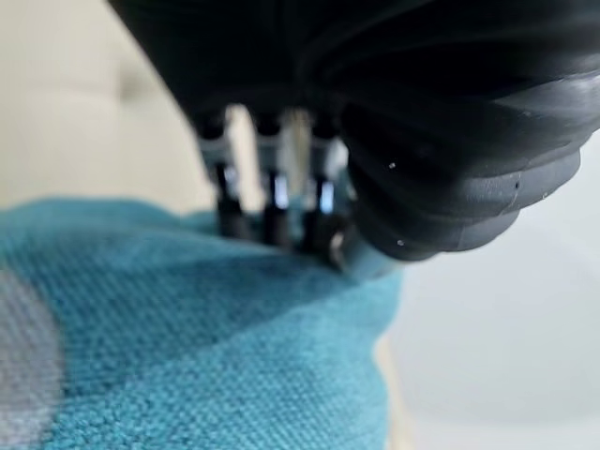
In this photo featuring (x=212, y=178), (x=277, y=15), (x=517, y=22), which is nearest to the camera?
(x=517, y=22)

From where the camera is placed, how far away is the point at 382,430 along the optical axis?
108mm

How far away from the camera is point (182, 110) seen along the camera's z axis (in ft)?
0.32

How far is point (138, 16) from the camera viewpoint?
7.6 cm

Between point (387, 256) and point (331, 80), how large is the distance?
54 mm

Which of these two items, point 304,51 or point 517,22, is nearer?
point 517,22

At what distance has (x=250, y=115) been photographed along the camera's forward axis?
0.365ft

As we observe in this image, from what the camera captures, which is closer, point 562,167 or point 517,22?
point 517,22

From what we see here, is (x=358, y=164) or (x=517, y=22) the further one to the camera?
(x=358, y=164)

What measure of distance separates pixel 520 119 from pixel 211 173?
0.12m

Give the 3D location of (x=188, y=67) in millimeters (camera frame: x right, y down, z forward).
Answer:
(-34, -51, 85)

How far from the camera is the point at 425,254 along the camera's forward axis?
0.296ft

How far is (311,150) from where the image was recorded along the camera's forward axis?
0.14 meters

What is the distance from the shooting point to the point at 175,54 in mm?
83

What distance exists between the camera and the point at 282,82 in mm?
85

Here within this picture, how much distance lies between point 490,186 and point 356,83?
0.04m

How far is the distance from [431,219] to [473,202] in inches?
0.50

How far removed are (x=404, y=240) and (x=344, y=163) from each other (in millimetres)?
86

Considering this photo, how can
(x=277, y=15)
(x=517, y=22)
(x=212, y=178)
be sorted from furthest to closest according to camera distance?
(x=212, y=178), (x=277, y=15), (x=517, y=22)

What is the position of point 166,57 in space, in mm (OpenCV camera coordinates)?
(-40, -53, 84)

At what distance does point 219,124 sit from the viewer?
12.6 centimetres

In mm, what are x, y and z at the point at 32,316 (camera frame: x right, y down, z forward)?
(-86, 23, 92)

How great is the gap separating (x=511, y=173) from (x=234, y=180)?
4.51 inches
